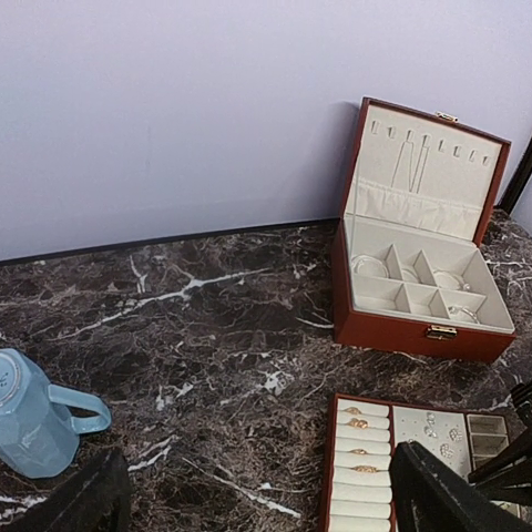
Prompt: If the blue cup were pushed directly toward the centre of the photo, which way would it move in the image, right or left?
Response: Right.

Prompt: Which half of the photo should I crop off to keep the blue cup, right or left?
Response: Right.

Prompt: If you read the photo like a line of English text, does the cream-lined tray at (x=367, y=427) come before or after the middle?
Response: After.

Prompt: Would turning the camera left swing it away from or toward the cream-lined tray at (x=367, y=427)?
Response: Away from.

